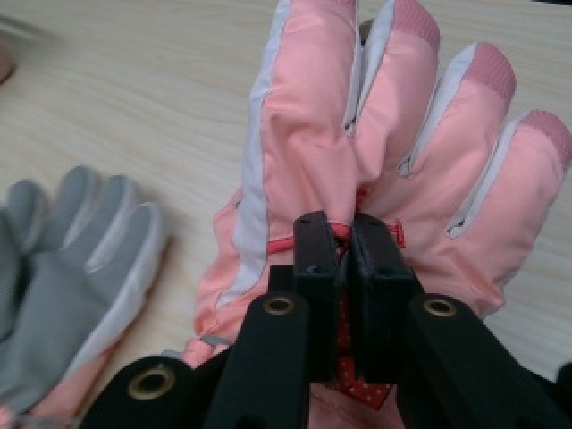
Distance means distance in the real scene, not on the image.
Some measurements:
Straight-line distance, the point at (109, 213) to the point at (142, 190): 3.9 cm.
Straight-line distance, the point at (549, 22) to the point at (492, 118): 25.5 cm.
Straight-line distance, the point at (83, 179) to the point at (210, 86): 13.0 cm.
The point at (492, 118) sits 12.2 cm from the camera.
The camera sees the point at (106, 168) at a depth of 30.0 cm.
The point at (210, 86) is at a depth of 33.0 cm.
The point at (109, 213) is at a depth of 24.8 cm.
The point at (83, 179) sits 26.2 cm from the camera.
